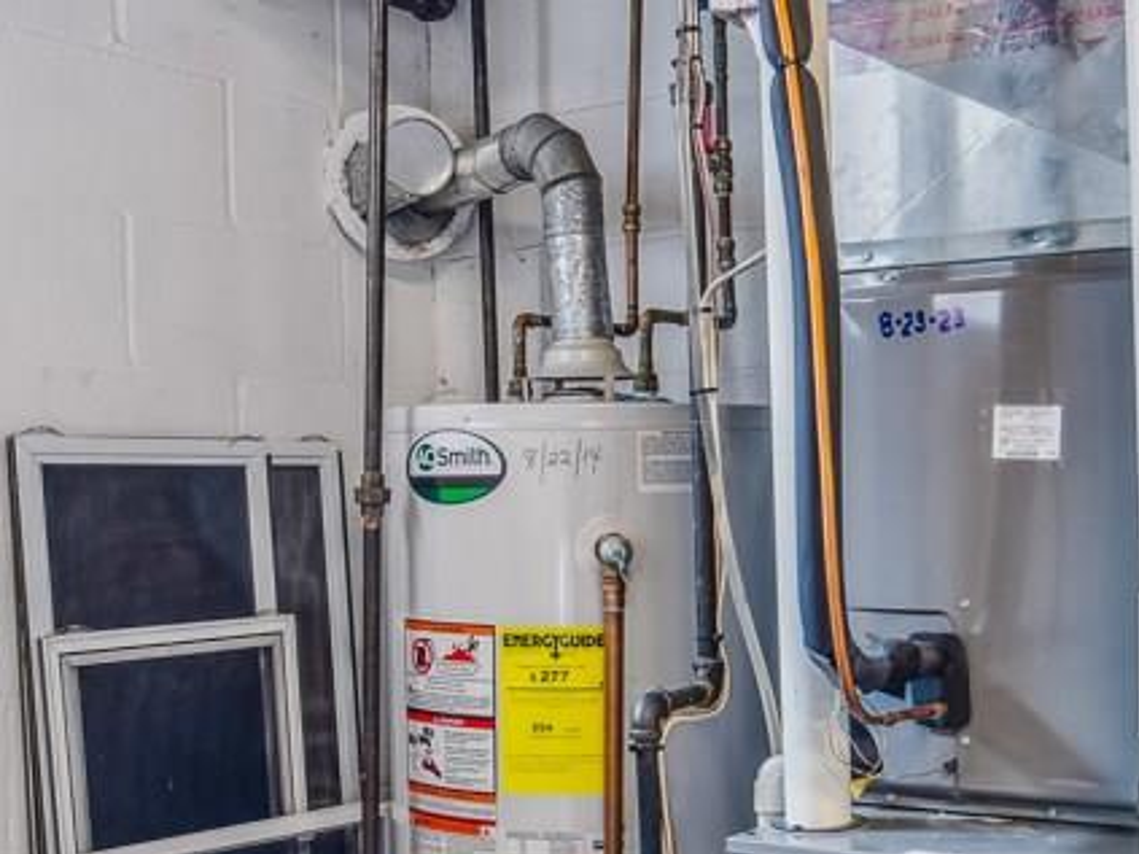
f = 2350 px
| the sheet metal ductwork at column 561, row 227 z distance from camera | 3.02 meters |
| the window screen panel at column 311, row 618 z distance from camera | 3.10 meters |
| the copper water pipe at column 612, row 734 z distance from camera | 2.83 meters |
